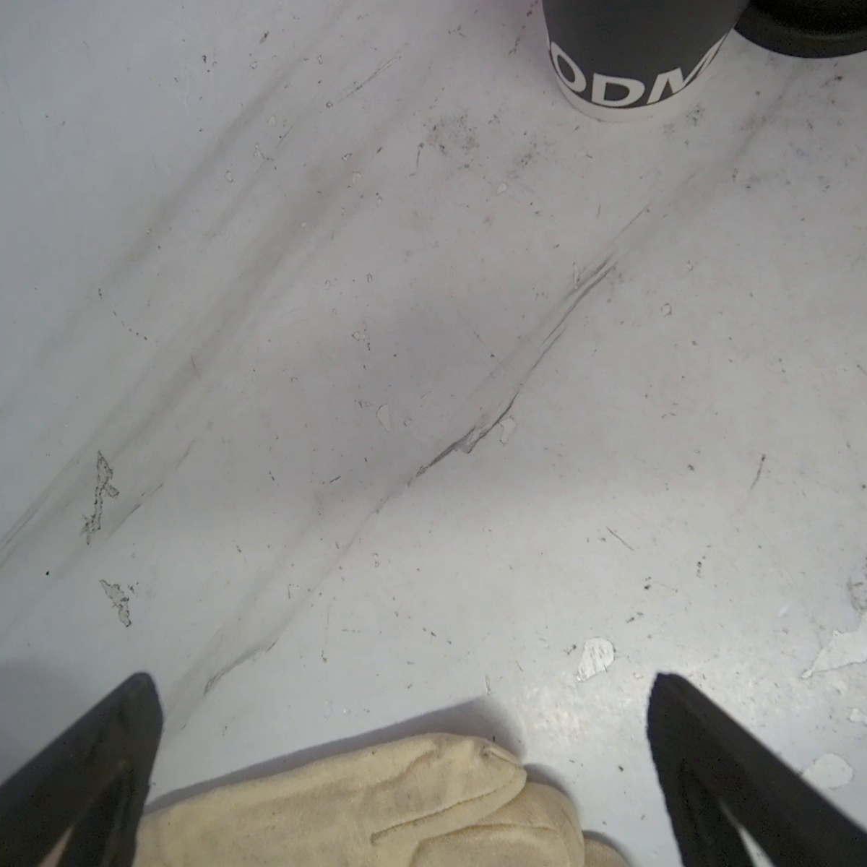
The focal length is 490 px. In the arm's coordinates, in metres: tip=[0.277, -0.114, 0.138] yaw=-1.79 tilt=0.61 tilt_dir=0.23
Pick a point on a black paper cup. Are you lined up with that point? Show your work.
Black paper cup: at (626, 49)
Where the gripper would land if it went straight down: (485, 573)
Error right in the picture ≈ 0.055 m
Error up in the picture ≈ 0.169 m
Picture right, in the arm's axes = (cos(yaw), sin(yaw)) = (cos(-1.79), sin(-1.79)) = (-0.217, -0.976)
Picture up, in the arm's axes = (-sin(yaw), cos(yaw)) = (0.976, -0.217)
Move = error right × picture right + error up × picture up = 0.055 × (-0.217, -0.976) + 0.169 × (0.976, -0.217) = (0.153, -0.090) m
Target = tip + move = (0.277, -0.114) + (0.153, -0.090) = (0.430, -0.204) m
Distance to move = √(0.153² + (-0.090)²) = 0.178 m
Lined up (within 0.02 m)? 0.178 ≥ 0.02, so no
